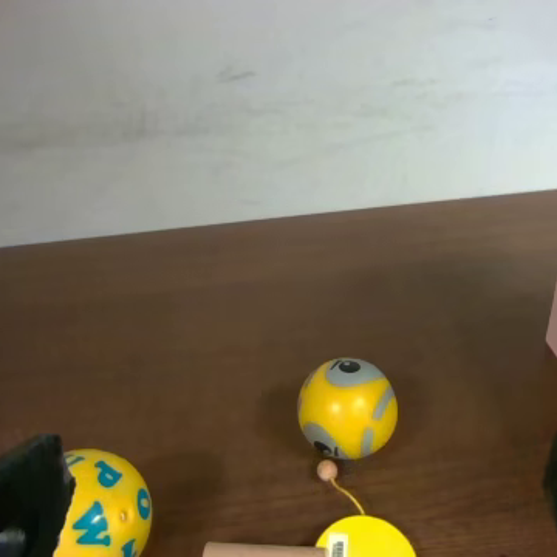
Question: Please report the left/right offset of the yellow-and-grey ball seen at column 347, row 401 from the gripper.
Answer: right 0.7in

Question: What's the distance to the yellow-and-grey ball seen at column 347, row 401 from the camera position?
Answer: 10.5in

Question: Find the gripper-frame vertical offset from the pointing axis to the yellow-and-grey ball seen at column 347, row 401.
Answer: down 4.1in

